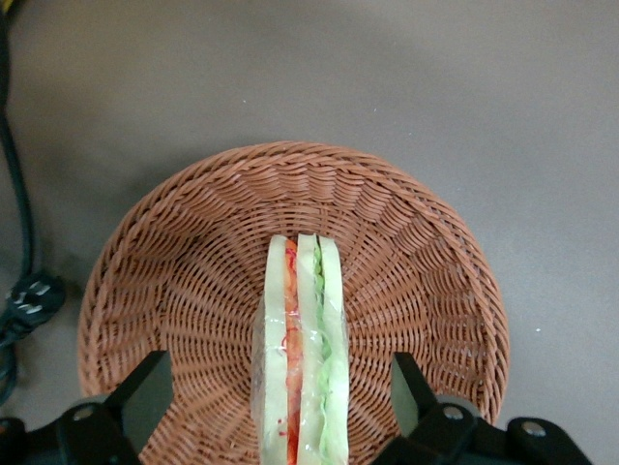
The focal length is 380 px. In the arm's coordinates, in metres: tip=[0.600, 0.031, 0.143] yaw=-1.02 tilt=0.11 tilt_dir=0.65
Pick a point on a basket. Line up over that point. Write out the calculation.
Basket: at (175, 285)
Where the gripper would land: (292, 317)
Offset right in the picture ≈ -0.095 m
Offset up in the picture ≈ 0.009 m
Picture right, in the arm's axes = (cos(yaw), sin(yaw)) = (cos(-1.02), sin(-1.02)) = (0.523, -0.852)
Picture up, in the arm's axes = (-sin(yaw), cos(yaw)) = (0.852, 0.523)
Move = offset right × picture right + offset up × picture up = -0.095 × (0.523, -0.852) + 0.009 × (0.852, 0.523) = (-0.042, 0.086) m
Target = tip + move = (0.600, 0.031) + (-0.042, 0.086) = (0.558, 0.117) m
Length of the move = √((-0.042)² + 0.086²) = 0.096 m
Lined up before moving (within 0.02 m)? 0.096 ≥ 0.02, so no
